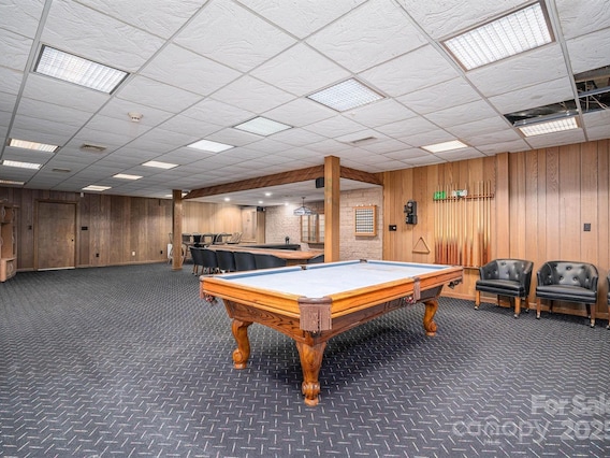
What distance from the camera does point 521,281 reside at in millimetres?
5044

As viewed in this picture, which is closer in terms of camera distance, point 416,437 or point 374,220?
point 416,437

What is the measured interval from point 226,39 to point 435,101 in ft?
7.78

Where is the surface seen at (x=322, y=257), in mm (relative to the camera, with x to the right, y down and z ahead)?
(398, 651, 7202)

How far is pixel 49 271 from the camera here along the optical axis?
9.97 metres

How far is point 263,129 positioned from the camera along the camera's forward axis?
14.7ft

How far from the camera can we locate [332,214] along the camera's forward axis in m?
5.97

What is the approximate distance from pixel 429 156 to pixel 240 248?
17.1 ft

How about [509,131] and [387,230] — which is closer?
[509,131]

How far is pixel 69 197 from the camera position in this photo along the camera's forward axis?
10931 mm

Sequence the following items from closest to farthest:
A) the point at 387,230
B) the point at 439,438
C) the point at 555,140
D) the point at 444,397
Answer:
the point at 439,438 → the point at 444,397 → the point at 555,140 → the point at 387,230

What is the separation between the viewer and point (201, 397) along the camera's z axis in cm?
250

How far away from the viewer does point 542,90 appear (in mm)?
3290

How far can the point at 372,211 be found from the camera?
818 centimetres

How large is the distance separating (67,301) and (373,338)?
5.59m

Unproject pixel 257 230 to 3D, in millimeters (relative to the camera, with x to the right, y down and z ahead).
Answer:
(-2261, 73, 14705)

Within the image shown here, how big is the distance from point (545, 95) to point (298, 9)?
292 centimetres

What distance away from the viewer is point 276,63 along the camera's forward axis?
272cm

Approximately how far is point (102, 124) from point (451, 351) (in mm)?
5185

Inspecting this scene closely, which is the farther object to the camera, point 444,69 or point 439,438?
point 444,69

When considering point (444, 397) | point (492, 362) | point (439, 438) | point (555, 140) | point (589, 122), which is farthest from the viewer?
point (555, 140)

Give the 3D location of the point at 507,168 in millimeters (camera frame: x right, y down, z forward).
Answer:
(3709, -1115, 5843)

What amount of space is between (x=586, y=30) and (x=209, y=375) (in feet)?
13.3
